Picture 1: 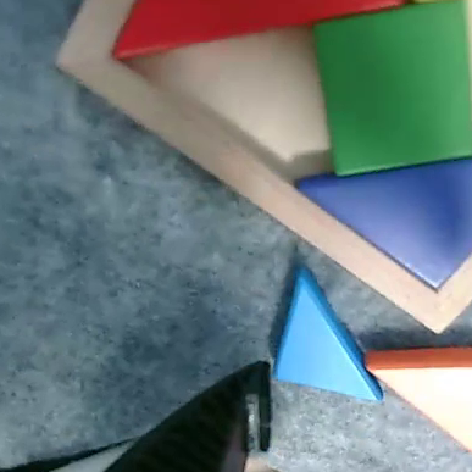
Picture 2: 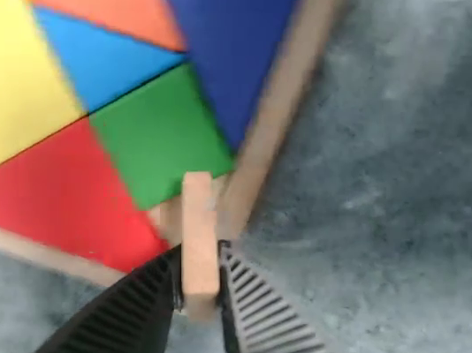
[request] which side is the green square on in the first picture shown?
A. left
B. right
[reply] B.
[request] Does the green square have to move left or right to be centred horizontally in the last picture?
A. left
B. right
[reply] B.
